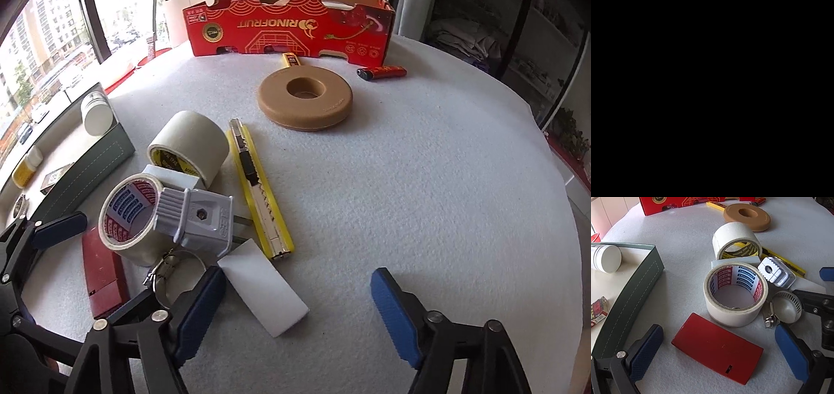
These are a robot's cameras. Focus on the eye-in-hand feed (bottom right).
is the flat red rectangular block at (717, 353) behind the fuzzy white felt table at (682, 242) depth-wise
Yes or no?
no

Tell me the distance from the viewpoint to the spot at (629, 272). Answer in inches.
6.1 in

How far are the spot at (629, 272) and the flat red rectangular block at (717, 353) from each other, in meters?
0.149 m

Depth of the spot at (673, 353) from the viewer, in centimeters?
10.6 cm

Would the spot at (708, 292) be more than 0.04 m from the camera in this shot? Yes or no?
yes

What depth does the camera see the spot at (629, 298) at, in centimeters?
10.8 cm

